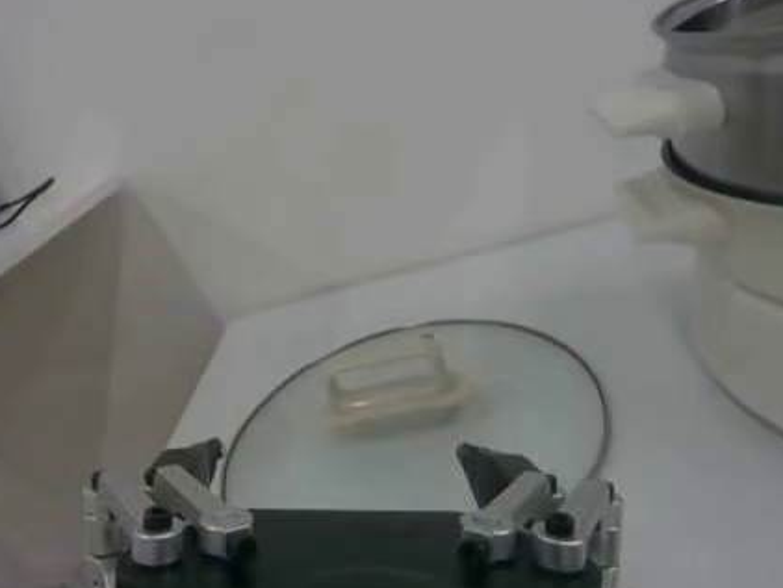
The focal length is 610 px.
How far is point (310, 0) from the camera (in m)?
0.58
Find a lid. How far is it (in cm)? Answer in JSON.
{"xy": [346, 444], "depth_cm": 45.9}
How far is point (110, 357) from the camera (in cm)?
80.0
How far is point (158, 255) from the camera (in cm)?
72.5
